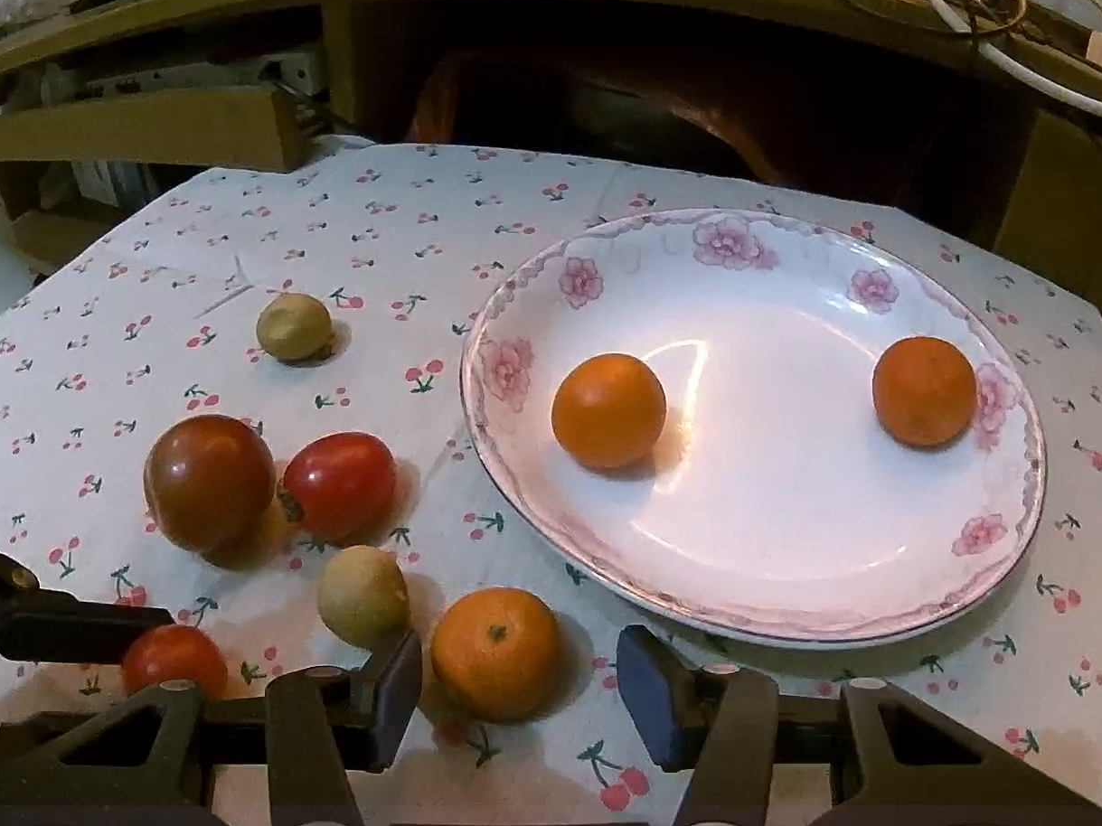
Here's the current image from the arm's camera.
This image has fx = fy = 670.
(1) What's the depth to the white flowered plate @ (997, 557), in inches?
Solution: 5.4 inches
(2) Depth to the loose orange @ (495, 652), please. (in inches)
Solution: 5.7 inches
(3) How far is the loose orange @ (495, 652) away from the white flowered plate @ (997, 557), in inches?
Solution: 5.0 inches
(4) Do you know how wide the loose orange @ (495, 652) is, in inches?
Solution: 1.2 inches
